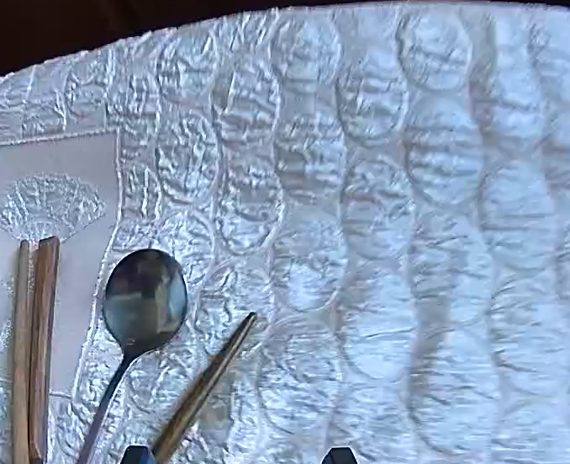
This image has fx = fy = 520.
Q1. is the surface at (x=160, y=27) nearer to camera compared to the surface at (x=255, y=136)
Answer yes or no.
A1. no

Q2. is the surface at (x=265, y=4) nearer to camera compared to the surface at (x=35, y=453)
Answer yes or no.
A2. no

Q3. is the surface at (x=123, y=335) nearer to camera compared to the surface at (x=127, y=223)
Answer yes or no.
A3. yes

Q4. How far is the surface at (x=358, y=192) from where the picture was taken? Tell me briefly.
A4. The depth is 21.3 cm.

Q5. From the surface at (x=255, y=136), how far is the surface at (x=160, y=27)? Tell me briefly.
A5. Somewhere around 62.2 cm.

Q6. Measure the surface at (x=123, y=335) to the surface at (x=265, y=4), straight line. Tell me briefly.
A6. About 66.0 cm apart.

